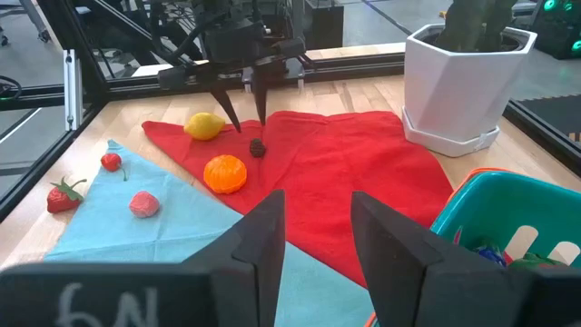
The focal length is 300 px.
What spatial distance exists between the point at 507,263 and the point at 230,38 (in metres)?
0.340

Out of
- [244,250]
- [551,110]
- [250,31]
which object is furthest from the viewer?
[551,110]

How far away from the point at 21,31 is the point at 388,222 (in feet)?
17.555

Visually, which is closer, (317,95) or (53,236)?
(53,236)

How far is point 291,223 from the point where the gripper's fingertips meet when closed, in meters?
0.222

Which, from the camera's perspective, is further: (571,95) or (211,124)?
(571,95)

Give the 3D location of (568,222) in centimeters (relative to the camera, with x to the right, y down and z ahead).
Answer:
(21.8, 4.8, 22.8)

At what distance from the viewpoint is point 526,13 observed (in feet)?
10.442

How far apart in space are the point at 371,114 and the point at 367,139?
0.235ft

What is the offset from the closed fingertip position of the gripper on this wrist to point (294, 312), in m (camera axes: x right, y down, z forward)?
(-0.006, 0.110, 0.141)

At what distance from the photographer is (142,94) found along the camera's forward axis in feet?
1.994

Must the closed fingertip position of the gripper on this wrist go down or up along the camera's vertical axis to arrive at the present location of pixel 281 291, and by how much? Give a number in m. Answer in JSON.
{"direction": "down", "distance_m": 0.099}

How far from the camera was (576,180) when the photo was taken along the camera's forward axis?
35.0 centimetres

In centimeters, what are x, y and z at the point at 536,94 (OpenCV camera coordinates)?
(185.3, -50.4, 218.0)

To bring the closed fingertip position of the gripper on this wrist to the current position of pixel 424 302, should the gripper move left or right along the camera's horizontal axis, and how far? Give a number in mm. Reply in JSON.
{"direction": "right", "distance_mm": 17}

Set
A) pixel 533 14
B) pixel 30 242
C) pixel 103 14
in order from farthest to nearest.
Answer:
pixel 533 14
pixel 103 14
pixel 30 242

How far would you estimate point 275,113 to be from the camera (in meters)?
0.497

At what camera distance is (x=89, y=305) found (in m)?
0.036

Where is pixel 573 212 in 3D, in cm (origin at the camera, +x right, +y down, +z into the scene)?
(21.8, 3.9, 22.4)

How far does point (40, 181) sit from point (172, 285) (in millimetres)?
520

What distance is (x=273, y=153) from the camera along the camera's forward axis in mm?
423

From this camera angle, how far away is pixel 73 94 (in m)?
0.532

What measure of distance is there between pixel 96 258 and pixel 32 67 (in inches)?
154.18

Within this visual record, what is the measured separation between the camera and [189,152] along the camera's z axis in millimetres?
438

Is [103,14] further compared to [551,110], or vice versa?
[551,110]

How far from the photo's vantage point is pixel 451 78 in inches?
13.15

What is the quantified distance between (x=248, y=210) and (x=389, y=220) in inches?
10.95
